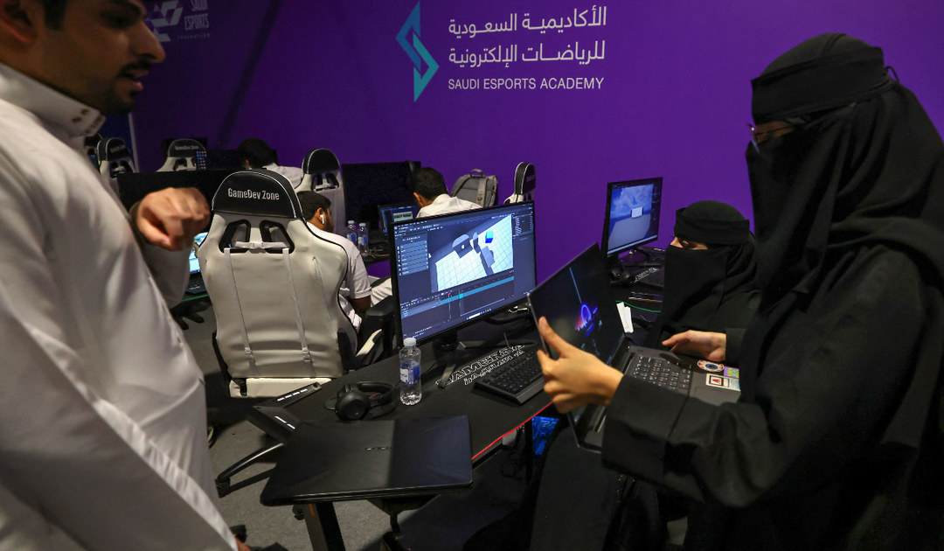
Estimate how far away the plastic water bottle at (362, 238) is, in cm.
421.1
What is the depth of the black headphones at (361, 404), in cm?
144.4
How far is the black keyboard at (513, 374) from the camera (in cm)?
158.2
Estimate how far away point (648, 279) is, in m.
2.814
